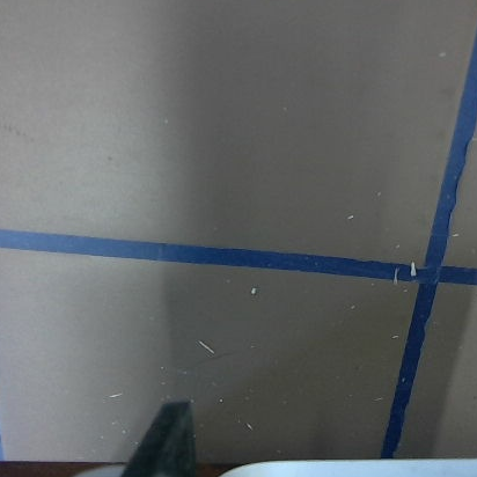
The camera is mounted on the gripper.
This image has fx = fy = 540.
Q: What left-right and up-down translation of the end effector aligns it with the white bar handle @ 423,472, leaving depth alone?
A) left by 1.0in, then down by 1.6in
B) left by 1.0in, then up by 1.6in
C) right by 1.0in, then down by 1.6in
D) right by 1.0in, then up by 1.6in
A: C)
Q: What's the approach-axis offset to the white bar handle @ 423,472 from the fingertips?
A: 1.2in
